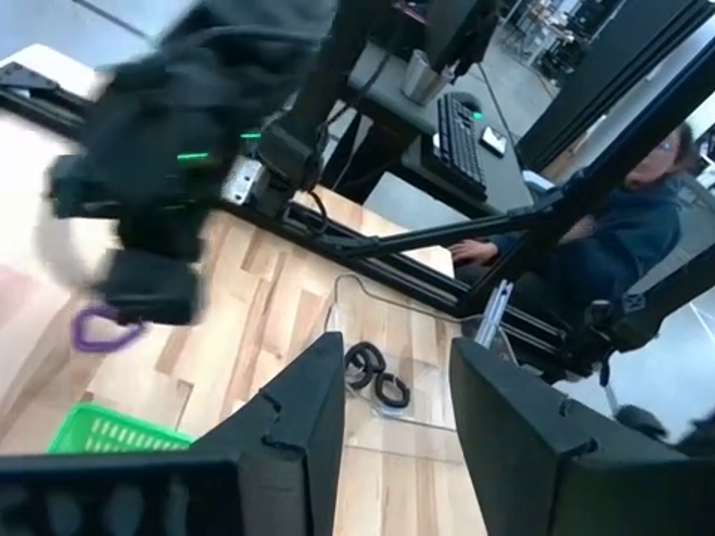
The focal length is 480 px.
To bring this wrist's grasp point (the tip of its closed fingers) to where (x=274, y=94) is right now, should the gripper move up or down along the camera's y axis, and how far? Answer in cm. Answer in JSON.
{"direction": "up", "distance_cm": 13.1}

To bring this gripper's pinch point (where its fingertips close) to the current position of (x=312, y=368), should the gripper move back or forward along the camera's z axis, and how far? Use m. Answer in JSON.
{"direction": "back", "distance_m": 0.023}

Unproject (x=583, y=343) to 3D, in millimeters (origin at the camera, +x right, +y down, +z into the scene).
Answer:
(396, 132, 840)

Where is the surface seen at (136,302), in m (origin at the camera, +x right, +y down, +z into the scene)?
(-0.138, 0.022, 0.300)

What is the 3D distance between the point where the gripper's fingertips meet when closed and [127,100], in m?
0.225

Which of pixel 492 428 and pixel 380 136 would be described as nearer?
pixel 492 428

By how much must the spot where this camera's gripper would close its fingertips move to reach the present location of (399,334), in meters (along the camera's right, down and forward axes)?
(0.050, 0.075, 0.582)

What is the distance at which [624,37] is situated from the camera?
3188 millimetres

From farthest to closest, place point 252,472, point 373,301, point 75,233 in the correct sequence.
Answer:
point 373,301 → point 75,233 → point 252,472

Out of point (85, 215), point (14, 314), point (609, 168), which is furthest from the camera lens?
point (609, 168)

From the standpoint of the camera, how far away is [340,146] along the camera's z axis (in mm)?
1025

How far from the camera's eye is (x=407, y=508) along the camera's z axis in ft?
1.666

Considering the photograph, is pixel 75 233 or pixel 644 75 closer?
pixel 75 233

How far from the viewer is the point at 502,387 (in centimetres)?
7.9

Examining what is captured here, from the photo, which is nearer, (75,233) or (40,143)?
(75,233)

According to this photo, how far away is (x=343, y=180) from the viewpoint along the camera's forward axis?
1.013 m

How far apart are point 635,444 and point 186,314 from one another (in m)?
0.298

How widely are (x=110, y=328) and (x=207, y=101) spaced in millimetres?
302

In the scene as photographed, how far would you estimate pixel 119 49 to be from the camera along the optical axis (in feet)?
7.735

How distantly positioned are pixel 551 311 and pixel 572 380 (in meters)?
0.129

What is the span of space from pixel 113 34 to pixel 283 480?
292.7cm

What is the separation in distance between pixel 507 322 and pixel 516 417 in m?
0.806

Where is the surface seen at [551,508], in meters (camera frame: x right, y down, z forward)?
(0.026, 0.032, 0.063)

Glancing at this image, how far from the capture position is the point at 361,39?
52.9cm

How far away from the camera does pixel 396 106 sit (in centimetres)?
90.8

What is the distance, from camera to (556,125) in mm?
3462

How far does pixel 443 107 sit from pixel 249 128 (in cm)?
95.8
